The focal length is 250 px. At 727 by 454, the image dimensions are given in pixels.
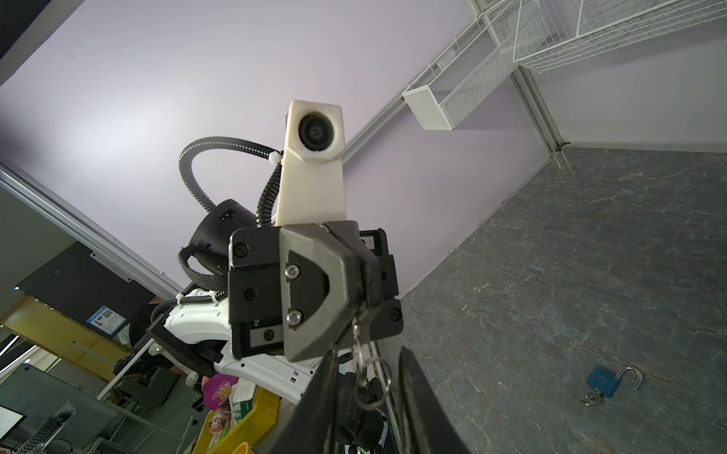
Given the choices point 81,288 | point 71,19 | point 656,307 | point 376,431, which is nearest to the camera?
point 376,431

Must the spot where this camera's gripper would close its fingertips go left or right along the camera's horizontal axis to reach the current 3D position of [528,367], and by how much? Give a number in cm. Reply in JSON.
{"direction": "right", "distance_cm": 25.4}

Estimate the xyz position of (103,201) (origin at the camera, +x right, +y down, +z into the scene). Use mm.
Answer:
(-605, -36, 581)

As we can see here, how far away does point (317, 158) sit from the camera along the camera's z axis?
16.0cm

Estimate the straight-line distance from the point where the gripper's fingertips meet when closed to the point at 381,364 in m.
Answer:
0.60

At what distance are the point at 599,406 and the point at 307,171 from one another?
17.47 inches

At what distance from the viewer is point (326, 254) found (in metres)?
0.10

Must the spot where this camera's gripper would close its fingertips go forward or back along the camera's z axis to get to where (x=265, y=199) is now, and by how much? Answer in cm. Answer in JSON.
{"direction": "forward", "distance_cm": 8.8}

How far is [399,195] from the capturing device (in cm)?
69.5

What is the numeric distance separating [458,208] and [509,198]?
0.14 m

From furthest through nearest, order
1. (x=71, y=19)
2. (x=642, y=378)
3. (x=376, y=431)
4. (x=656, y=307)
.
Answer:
(x=71, y=19) > (x=656, y=307) > (x=642, y=378) > (x=376, y=431)

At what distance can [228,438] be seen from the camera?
2.225ft

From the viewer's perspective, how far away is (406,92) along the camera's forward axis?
23.43 inches

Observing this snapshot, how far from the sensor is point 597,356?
353 mm

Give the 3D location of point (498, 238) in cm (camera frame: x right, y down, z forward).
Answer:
(32.1, 4.6, 62.8)

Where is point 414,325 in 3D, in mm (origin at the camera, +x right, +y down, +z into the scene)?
(114, 246, 623)

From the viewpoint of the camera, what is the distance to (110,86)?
534mm

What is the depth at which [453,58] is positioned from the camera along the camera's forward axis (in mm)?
618

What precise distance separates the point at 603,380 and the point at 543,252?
0.24 metres

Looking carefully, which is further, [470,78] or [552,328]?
[470,78]

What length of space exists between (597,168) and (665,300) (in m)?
0.32

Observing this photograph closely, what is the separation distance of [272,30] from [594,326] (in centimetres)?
79.4

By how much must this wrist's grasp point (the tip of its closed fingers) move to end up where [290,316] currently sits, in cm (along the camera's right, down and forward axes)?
(-3.8, -0.4, 3.3)

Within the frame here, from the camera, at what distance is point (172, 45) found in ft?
1.76

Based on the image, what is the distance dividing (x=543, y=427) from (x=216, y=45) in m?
0.86

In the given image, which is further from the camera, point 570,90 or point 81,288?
point 81,288

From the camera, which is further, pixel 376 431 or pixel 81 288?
pixel 81 288
